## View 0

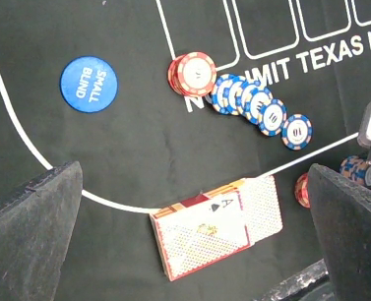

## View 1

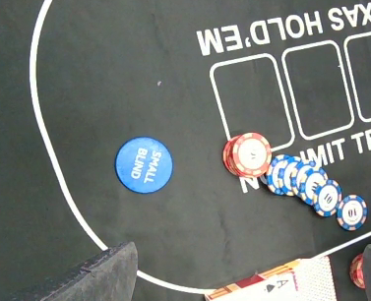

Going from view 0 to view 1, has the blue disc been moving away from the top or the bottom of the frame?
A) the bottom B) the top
B)
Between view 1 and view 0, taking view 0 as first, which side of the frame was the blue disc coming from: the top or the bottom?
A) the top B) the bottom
A)
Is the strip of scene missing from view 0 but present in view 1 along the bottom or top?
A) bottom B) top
B)
